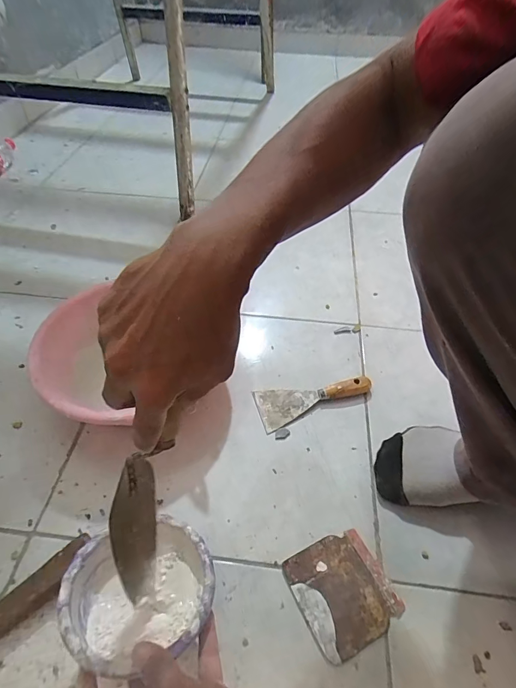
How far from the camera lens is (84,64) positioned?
147.3 cm

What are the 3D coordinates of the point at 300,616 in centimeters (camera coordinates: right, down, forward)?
(4.4, 28.4, 39.4)

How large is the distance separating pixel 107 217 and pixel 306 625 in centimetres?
84.6

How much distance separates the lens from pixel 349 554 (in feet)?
1.43

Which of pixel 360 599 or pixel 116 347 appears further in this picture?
pixel 360 599

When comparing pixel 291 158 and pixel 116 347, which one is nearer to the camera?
pixel 116 347

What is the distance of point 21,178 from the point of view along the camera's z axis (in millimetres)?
1031

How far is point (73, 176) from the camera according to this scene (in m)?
1.04

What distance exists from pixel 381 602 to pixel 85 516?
0.35 metres

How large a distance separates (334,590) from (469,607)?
5.69 inches

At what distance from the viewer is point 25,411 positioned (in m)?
0.55

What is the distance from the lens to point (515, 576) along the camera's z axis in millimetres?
429

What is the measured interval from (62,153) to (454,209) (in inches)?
47.17

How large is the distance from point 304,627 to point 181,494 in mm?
197

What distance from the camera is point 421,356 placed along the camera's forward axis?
25.01 inches

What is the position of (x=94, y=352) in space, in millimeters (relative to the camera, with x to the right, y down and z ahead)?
(-234, 13, 546)

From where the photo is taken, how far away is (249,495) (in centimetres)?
47.8

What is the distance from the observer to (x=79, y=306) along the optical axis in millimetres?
588

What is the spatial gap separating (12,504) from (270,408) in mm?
352

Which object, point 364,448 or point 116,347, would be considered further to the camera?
point 364,448

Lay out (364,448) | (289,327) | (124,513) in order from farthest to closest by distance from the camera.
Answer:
(289,327) → (364,448) → (124,513)

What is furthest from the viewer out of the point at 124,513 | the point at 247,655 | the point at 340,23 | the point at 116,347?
the point at 340,23

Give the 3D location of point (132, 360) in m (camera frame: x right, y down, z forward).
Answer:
(-0.076, 0.010, 0.230)
